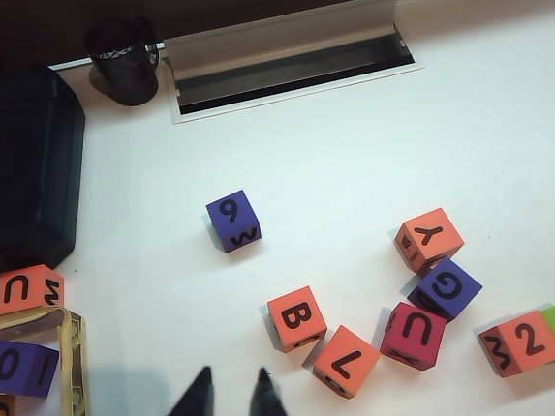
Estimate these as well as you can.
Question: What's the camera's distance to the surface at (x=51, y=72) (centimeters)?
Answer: 58.7

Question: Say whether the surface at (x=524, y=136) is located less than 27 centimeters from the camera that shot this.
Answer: No

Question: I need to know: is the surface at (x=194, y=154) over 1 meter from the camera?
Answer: No

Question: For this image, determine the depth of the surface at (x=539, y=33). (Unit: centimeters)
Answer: 71.0

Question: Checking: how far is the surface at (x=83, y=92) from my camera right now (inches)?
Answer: 27.0

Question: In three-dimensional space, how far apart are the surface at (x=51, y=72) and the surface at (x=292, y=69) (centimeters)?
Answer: 34.2

